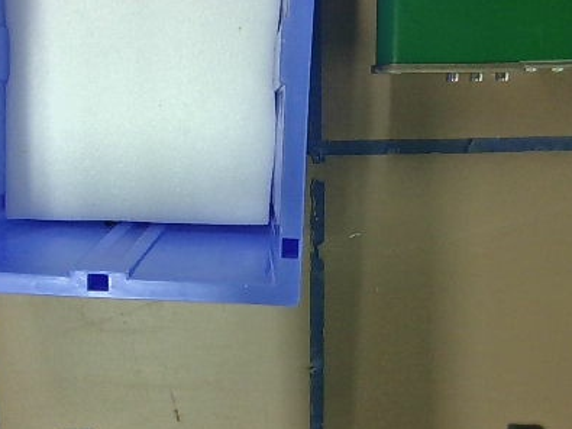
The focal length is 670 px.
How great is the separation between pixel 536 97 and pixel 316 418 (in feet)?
0.878

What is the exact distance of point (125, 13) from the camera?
0.407m

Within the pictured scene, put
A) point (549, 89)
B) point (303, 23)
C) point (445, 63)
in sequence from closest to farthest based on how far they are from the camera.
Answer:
point (303, 23)
point (445, 63)
point (549, 89)

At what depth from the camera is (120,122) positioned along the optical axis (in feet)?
1.366

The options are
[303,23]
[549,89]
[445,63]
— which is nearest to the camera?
[303,23]

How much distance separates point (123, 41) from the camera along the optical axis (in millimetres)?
410

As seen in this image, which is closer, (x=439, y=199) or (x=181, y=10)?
(x=181, y=10)

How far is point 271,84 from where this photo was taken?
417mm

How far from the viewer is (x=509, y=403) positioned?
0.488m

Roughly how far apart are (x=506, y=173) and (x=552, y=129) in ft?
0.134

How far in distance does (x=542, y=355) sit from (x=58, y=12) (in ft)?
1.304

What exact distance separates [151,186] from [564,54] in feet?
0.832

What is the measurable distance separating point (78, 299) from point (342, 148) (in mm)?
213

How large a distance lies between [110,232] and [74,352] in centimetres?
11.9

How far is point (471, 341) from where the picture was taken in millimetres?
479

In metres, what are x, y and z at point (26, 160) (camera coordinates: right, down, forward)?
(-0.165, -0.035, 0.417)

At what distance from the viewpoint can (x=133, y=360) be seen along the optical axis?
47.8 cm

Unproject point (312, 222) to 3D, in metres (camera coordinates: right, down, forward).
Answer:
(0.018, 0.005, 0.464)

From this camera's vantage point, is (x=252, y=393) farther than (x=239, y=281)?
Yes

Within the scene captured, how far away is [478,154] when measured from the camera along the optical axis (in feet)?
1.500

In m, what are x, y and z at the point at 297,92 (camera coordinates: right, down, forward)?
(0.005, -0.058, 0.318)

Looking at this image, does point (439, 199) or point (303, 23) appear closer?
point (303, 23)

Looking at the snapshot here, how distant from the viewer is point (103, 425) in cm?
48.6
